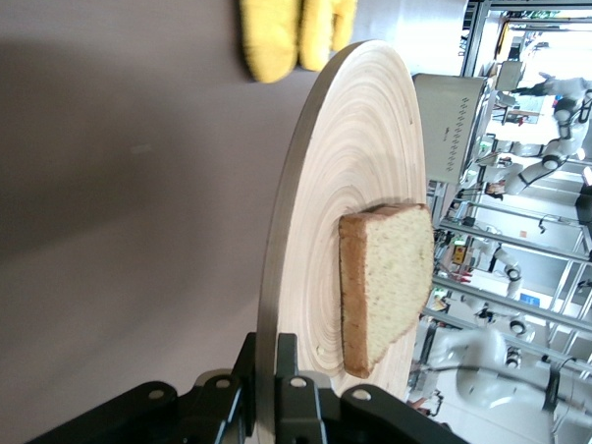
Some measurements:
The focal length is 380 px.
**What depth would a depth sensor at the camera report for the surface at (417, 231)? Reply in plain English.**
Maybe 33 centimeters.

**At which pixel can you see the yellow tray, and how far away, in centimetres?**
The camera can't see the yellow tray from here.

